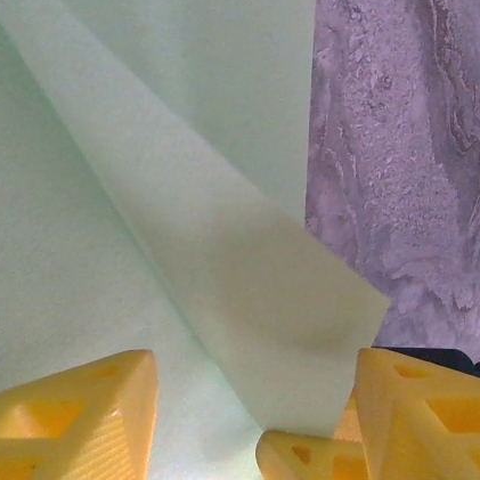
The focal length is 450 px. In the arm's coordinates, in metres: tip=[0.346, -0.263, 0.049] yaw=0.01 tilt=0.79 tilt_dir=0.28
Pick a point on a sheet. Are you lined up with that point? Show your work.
Sheet: at (26, 229)
Spot straight below the gripper: (166, 319)
Offset right in the image ≈ -0.031 m
Offset up in the image ≈ 0.031 m
Image right, in the arm's axes = (cos(yaw), sin(yaw)) = (cos(0.01), sin(0.01)) = (1.000, 0.010)
Image up, in the arm's axes = (-sin(yaw), cos(yaw)) = (-0.010, 1.000)
Move = offset right × image right + offset up × image up = -0.031 × (1.000, 0.010) + 0.031 × (-0.010, 1.000) = (-0.031, 0.031) m
Goal = tip + move = (0.346, -0.263) + (-0.031, 0.031) = (0.315, -0.232) m
Distance to move = √((-0.031)² + 0.031²) = 0.044 m
Lined up (within 0.02 m)? 0.044 ≥ 0.02, so no
